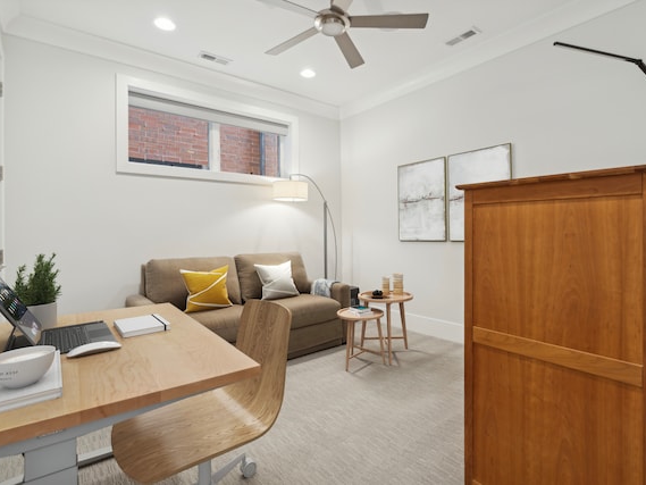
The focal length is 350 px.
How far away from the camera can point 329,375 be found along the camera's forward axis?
285cm

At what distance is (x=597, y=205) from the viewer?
1.05 meters

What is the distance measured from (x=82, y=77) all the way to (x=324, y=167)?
2.71m

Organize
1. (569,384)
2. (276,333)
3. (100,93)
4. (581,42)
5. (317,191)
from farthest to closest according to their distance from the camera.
(317,191) → (100,93) → (581,42) → (276,333) → (569,384)

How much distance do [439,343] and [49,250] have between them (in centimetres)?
365

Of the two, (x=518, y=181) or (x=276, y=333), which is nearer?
(x=518, y=181)

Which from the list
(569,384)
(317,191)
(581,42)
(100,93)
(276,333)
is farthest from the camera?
(317,191)

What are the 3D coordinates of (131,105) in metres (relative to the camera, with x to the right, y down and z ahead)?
(-1.87, -1.35, 3.49)

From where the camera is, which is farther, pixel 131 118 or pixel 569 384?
pixel 131 118

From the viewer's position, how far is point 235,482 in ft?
5.40

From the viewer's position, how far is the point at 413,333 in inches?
154

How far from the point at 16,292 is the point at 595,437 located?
2.25 metres

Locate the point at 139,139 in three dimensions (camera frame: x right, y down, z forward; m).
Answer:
(-1.85, -1.05, 3.60)

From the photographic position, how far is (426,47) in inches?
128

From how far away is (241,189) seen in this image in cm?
404

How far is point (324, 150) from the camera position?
4.78 m

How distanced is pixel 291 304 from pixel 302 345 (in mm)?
392

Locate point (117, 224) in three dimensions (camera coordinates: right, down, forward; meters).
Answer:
(-1.90, -0.17, 3.31)

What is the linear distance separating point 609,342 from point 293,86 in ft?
13.1

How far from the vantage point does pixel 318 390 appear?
2.58 meters

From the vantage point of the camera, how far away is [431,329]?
148 inches

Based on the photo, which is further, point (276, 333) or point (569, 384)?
point (276, 333)

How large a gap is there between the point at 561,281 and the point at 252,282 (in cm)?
303
